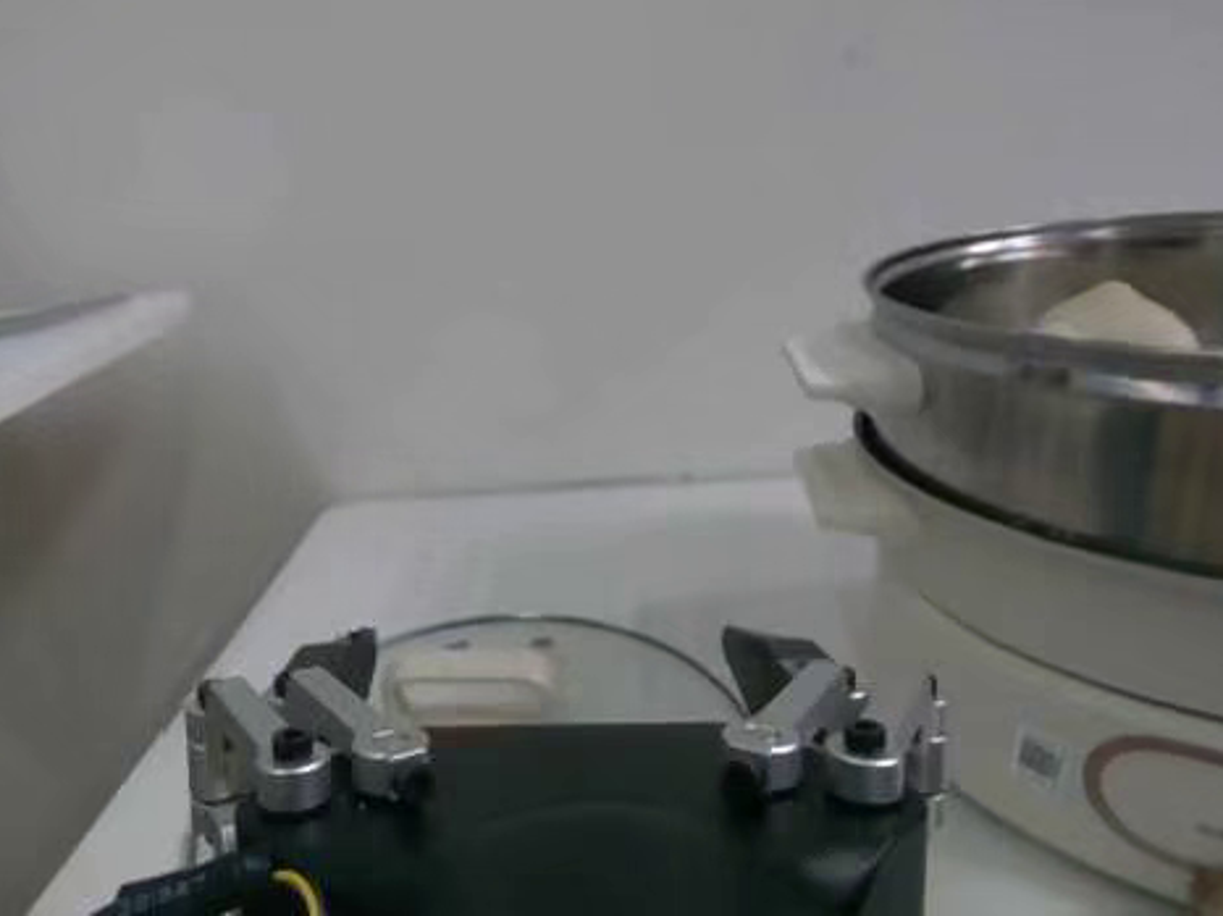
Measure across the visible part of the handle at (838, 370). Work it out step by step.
Actual size: about 5.1 cm
Edge pixels: (793, 370), (919, 370)
Size in pixels = 919 - 793 = 126 px
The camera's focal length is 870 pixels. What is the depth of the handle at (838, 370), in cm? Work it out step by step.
Depth = focal length * actual size / size in pixels = 870 * 5.1 / 126 = 35.2 cm
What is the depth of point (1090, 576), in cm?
29.7
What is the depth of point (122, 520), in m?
0.84
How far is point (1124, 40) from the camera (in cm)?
60.2
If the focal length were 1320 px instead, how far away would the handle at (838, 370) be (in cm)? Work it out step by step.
Depth = focal length * actual size / size in pixels = 1320 * 5.1 / 126 = 53.4 cm
